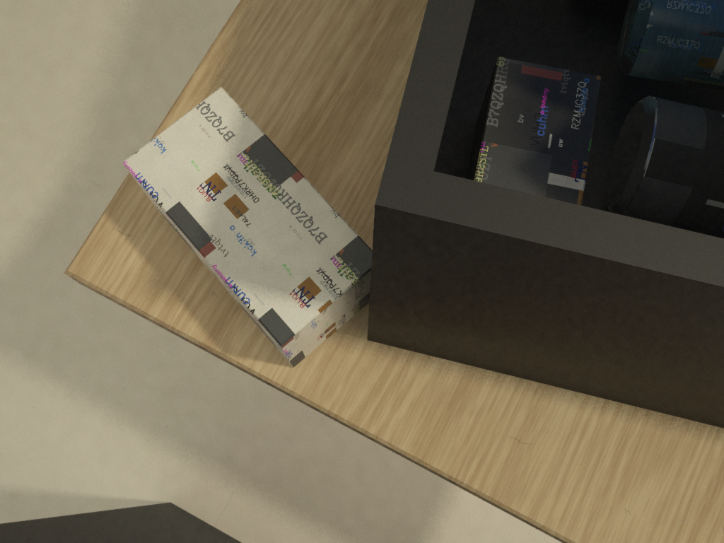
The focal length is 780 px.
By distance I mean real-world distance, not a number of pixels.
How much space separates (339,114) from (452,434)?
0.647 ft

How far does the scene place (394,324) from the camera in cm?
36.9

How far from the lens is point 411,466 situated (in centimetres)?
106.1

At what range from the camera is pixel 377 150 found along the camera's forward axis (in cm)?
45.9

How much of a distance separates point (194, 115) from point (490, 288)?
0.191 metres

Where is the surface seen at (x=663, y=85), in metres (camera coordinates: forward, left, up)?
(0.467, -0.181, 0.112)

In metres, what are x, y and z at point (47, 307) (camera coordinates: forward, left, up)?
(1.117, 0.453, -0.051)

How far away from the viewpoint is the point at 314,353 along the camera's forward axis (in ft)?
1.403

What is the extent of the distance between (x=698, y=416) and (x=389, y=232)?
9.87 inches

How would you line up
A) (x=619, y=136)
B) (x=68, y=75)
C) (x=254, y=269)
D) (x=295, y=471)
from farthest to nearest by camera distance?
(x=68, y=75), (x=295, y=471), (x=619, y=136), (x=254, y=269)

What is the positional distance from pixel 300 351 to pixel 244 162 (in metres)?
0.101

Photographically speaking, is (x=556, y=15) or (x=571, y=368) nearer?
(x=571, y=368)

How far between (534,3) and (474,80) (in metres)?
0.066

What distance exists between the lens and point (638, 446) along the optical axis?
1.363 feet

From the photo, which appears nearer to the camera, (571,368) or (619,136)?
(571,368)

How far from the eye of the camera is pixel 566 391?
423 mm

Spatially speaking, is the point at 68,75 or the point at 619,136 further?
the point at 68,75

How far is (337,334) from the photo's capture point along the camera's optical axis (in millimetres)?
430

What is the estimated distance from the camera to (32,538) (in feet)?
1.830

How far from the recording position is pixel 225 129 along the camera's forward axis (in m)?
0.384

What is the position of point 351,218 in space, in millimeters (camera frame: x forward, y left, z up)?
(448, 6, 30)

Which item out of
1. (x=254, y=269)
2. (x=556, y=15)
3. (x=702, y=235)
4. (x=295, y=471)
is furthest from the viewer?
(x=295, y=471)

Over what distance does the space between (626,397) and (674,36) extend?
18.4 centimetres
